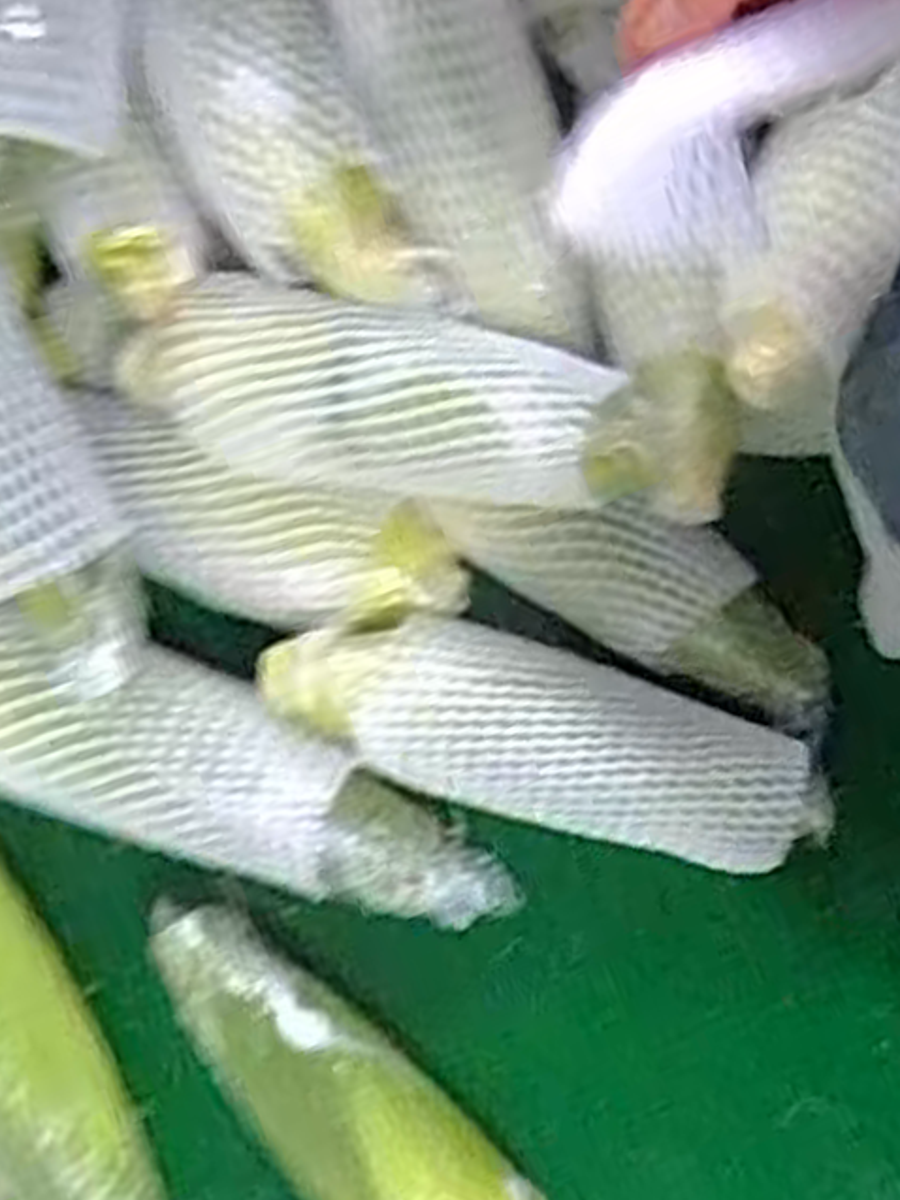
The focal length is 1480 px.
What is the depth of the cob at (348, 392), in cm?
57.7
